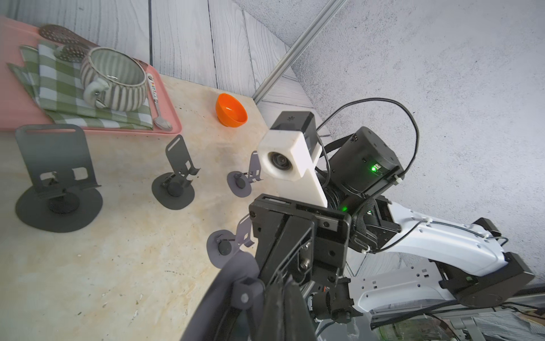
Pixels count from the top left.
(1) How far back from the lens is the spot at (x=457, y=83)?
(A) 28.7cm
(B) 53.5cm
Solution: (B) 53.5cm
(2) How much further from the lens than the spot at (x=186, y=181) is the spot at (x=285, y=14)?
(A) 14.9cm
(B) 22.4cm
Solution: (B) 22.4cm
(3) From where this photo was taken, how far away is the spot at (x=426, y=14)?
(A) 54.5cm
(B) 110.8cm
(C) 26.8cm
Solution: (A) 54.5cm
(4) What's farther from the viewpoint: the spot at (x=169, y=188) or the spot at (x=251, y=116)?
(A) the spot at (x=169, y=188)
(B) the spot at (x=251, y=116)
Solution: (B) the spot at (x=251, y=116)
